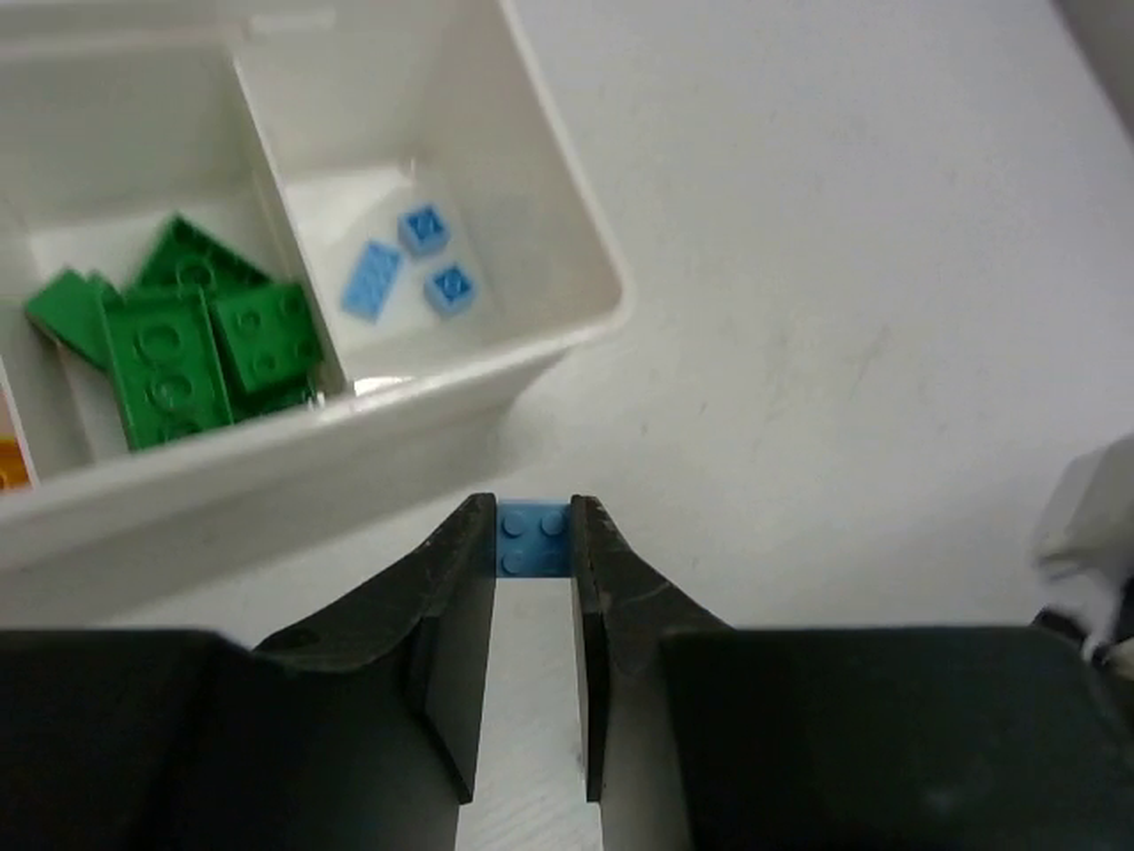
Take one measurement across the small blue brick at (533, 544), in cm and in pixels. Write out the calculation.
Actual span ≈ 1.6 cm
Edge pixels: (533, 502), (533, 577)
Span in pixels = 577 − 502 = 75 px
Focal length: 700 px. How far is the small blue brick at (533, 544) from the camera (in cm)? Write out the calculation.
Depth = focal length × actual span ÷ span in pixels = 700 × 1.6 ÷ 75 = 14.9 cm
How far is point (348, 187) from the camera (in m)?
0.294
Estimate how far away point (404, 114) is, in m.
0.281
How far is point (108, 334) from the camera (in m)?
0.208
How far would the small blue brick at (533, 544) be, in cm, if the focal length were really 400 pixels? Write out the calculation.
Depth = focal length × actual span ÷ span in pixels = 400 × 1.6 ÷ 75 = 8.5 cm
